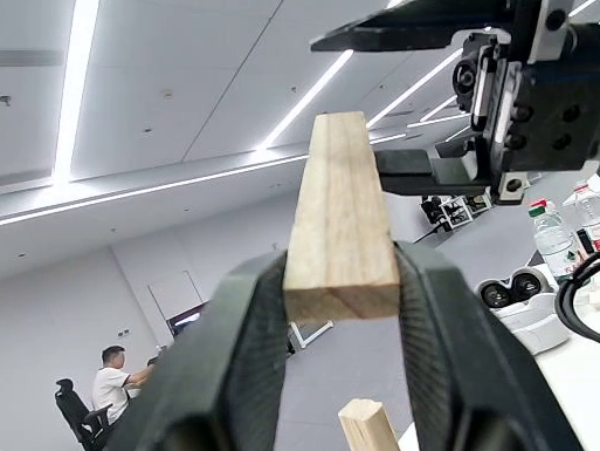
Question: Is point (344, 154) at a shallower depth than point (492, 446)?
Answer: No

Question: Is point (525, 87) at a shallower depth than point (599, 287)?
Answer: Yes

Question: Is point (408, 295) at a shallower depth than point (597, 75)?
Answer: Yes

Question: Work out how far point (599, 287) is from point (23, 4). (Unit: cm) Leave out the unit.
Answer: 265.2

Question: Straight-line distance, point (525, 87) to point (344, 154), in cm? Leave out the unit.
Answer: 8.5

